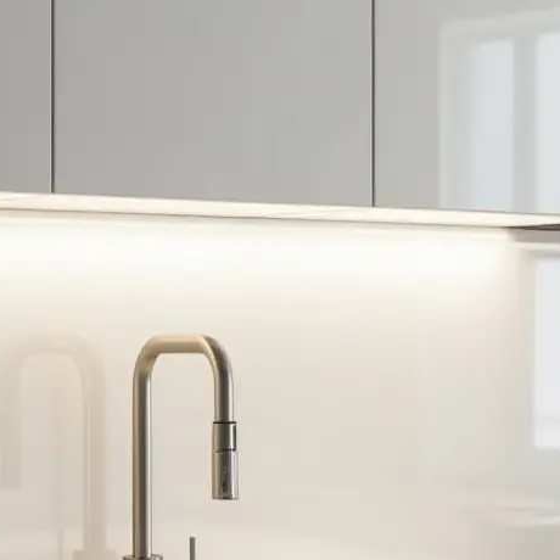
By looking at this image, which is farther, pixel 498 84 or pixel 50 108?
pixel 498 84

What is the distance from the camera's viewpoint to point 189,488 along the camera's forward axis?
2524 mm

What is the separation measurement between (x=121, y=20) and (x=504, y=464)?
117 cm

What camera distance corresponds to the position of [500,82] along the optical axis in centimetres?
244

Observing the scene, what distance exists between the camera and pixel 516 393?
292 cm

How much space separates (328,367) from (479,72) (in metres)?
0.53

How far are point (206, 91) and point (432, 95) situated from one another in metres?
0.37

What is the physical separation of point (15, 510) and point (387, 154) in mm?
687

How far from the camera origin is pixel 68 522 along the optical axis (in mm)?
2408

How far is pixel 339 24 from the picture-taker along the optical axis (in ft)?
7.47

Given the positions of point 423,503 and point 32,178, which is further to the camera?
point 423,503

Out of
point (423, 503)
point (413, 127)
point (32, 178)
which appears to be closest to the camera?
point (32, 178)

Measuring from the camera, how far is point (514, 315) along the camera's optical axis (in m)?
2.92

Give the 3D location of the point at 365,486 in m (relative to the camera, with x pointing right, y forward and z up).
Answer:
(0.13, 2.73, -0.32)

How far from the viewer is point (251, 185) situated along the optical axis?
7.15ft

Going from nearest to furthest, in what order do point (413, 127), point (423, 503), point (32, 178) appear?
point (32, 178), point (413, 127), point (423, 503)

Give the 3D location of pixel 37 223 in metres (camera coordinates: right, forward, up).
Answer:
(-0.33, 2.38, 0.08)

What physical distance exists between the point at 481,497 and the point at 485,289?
0.34m

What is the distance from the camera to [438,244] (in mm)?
2833

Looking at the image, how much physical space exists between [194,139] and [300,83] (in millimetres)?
183

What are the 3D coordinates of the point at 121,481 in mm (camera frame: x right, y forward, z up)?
(-222, 2461, -282)

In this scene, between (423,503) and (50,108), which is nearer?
(50,108)

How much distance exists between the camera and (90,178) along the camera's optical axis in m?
2.03
